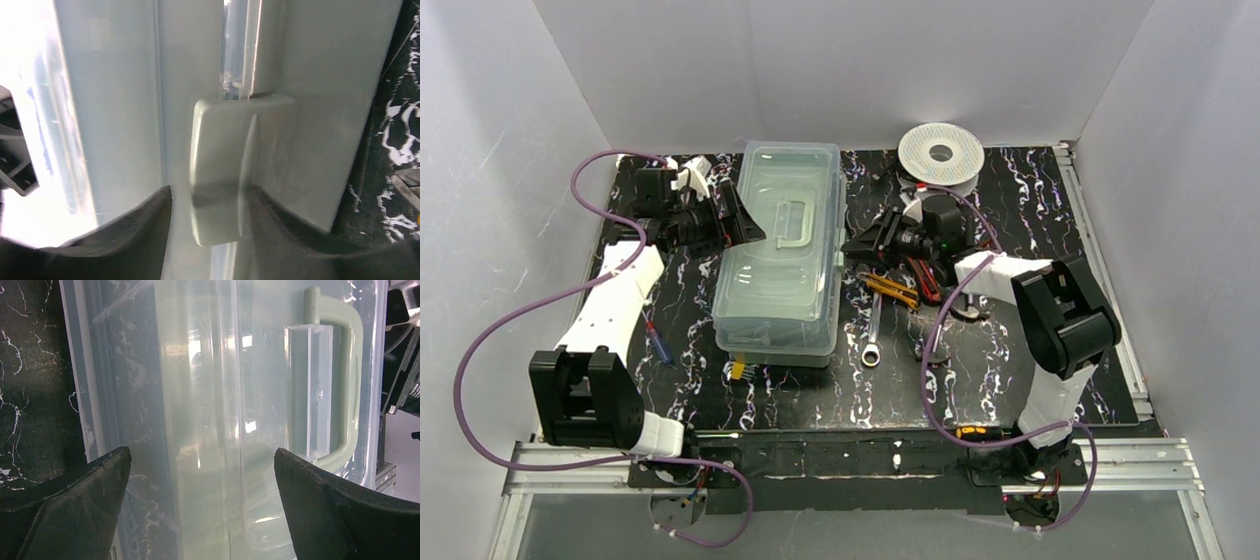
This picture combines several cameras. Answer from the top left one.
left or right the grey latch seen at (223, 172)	right
